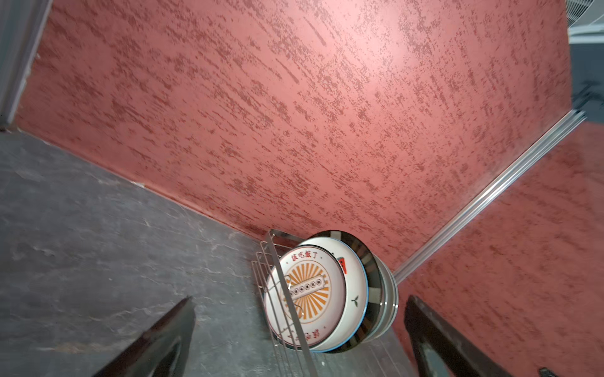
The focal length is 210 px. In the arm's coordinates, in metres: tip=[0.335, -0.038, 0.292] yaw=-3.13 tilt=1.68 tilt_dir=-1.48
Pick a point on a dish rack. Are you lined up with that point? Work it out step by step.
Dish rack: pixel (290, 362)
Where the gripper would land, going straight down: below the image
Error right in the image ≈ 0.204 m
Error up in the image ≈ 0.211 m
Image right, in the arm's axes = (cos(yaw), sin(yaw)) = (cos(-3.13), sin(-3.13)) = (-1.000, -0.012)
Image up, in the arm's axes = (-sin(yaw), cos(yaw)) = (0.012, -1.000)
Move = error right * image right + error up * image up = 0.204 * (-1.000, -0.012) + 0.211 * (0.012, -1.000) = (-0.201, -0.213) m
Goal = tip + move = (0.335, -0.038) + (-0.201, -0.213) = (0.134, -0.251) m
Length of the move = sqrt((-0.201)^2 + (-0.213)^2) = 0.293 m
Lined up (within 0.02 m)? 0.293 >= 0.02, so no
